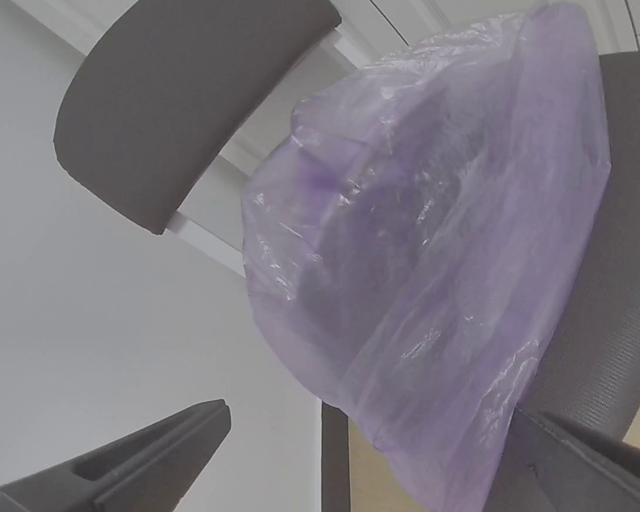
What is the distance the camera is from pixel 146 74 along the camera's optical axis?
0.961ft

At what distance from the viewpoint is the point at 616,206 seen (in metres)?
0.132

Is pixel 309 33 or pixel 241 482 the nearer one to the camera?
pixel 309 33

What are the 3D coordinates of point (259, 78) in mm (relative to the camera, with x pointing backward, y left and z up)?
(-343, 78, 216)

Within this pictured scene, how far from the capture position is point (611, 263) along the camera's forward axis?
0.123 m

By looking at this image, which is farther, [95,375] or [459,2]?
[95,375]

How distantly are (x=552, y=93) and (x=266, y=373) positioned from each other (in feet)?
2.329

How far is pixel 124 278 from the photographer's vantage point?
560mm

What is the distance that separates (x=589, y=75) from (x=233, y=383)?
718mm

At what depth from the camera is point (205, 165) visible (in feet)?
1.143

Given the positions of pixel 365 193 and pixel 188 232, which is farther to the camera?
pixel 188 232

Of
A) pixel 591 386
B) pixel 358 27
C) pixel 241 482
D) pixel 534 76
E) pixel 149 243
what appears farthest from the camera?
pixel 149 243

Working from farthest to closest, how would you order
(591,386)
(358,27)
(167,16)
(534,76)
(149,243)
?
(149,243) → (358,27) → (167,16) → (534,76) → (591,386)

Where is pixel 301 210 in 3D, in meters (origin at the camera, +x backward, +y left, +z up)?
(-0.240, 0.015, 0.035)

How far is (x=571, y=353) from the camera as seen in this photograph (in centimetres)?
12.2

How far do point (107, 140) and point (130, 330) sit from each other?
0.364 meters

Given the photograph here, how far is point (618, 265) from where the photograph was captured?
12.0 cm

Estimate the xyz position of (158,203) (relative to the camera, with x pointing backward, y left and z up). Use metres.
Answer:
(-0.327, 0.183, 0.059)

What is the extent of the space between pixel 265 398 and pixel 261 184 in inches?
21.76

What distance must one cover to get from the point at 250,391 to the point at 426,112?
2.035 ft

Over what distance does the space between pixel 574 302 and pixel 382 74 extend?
26.0 centimetres

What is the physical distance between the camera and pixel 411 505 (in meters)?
0.505

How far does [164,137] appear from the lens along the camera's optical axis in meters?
0.313
